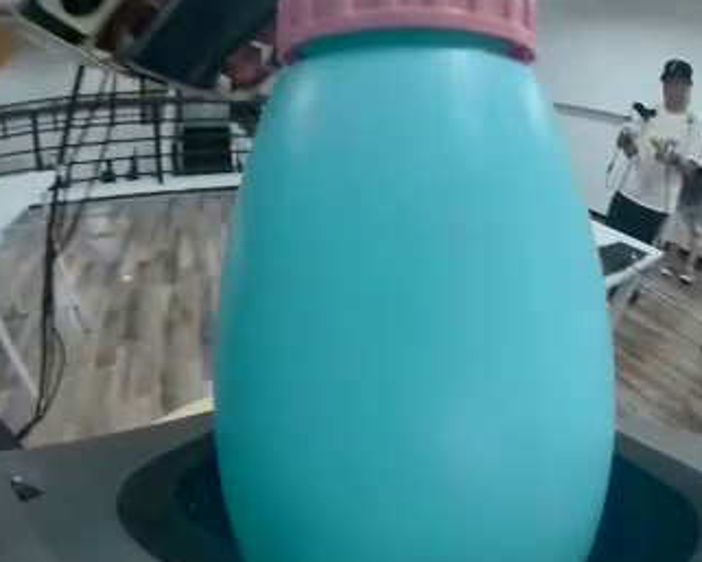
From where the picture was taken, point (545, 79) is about 4.3 m away.
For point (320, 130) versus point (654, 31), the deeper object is point (654, 31).
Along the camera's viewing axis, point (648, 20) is 2.5 m out.
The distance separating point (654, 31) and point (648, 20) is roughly 0.2 m.
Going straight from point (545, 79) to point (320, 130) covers 6.2 m.
